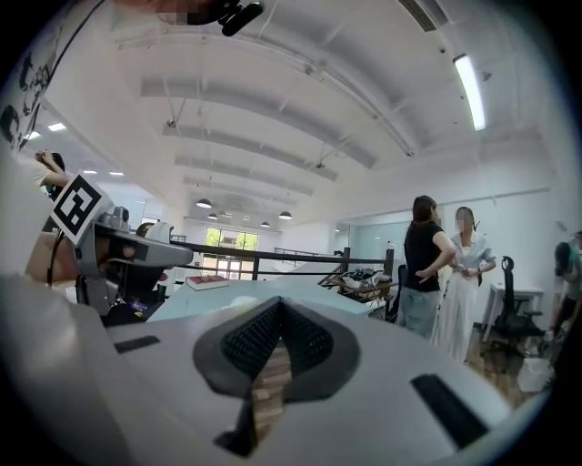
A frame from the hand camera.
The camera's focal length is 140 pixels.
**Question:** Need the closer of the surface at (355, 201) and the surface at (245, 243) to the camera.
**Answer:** surface at (355, 201)

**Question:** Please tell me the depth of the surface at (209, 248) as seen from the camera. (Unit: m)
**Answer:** 1.32

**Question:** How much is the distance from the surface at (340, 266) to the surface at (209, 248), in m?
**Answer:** 3.89

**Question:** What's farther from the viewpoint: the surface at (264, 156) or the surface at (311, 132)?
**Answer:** surface at (264, 156)

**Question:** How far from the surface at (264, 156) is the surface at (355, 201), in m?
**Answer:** 3.10

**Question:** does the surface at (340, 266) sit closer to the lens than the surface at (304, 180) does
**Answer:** Yes.

